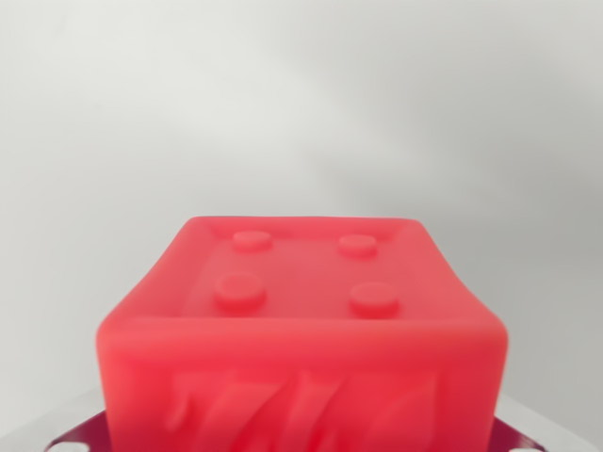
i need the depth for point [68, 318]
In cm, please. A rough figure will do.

About 24cm.

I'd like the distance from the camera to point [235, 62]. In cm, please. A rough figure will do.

About 20cm.

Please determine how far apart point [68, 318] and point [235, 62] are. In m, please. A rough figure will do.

About 0.15m.

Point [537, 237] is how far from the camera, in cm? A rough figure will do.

About 22cm.

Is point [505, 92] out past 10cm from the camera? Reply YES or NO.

YES.

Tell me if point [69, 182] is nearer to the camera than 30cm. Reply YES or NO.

YES.

